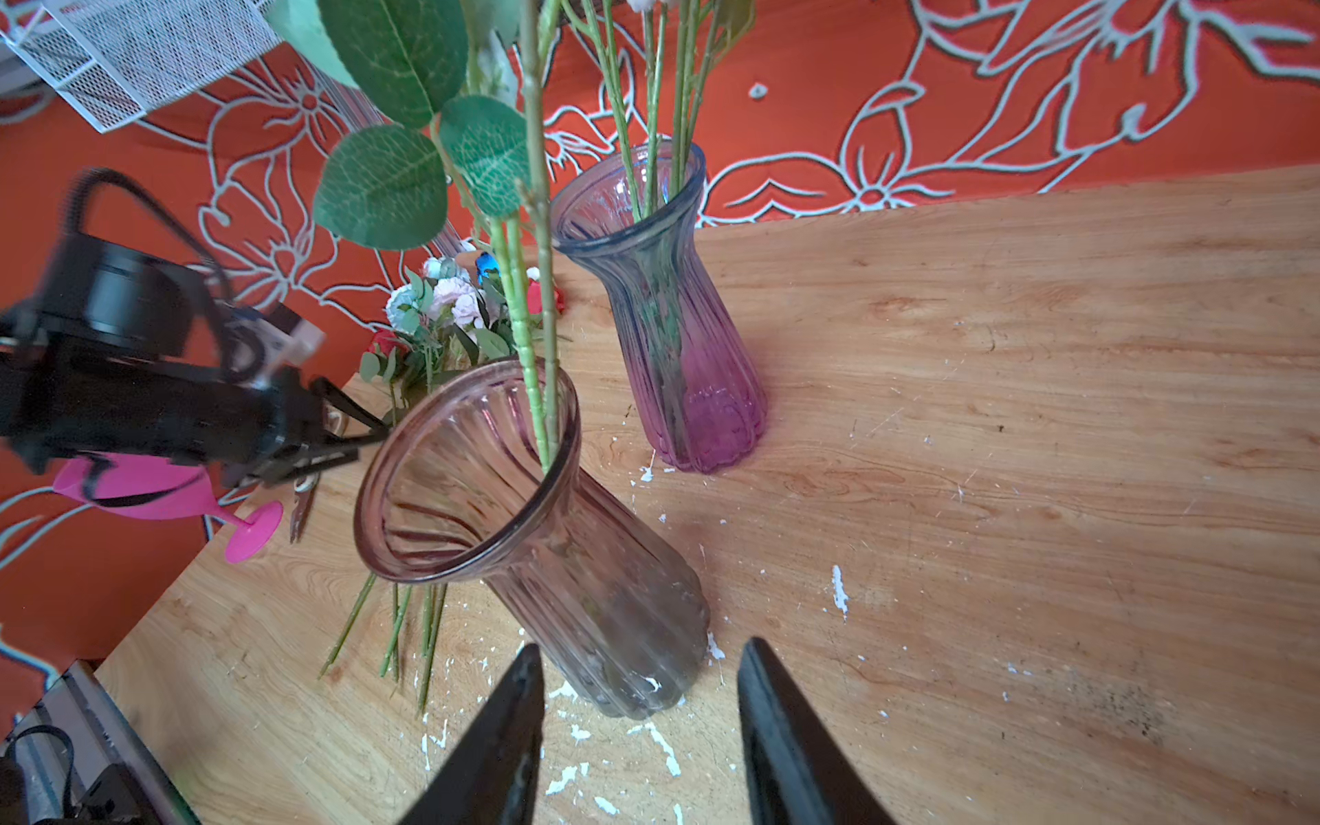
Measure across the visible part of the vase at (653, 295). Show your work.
True size ≈ 22.9 cm
Endpoints: (617, 155), (698, 470)
Apparent size = sqrt((698 - 617)^2 + (470 - 155)^2) = 325 px
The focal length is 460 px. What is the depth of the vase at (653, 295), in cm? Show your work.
Depth = focal length * true size / apparent size = 460 * 22.9 / 325 = 32.4 cm
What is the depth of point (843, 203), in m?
0.57
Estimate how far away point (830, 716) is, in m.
0.27
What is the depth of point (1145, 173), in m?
0.44
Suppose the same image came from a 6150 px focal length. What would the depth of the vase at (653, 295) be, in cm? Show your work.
Depth = focal length * true size / apparent size = 6150 * 22.9 / 325 = 433.3 cm
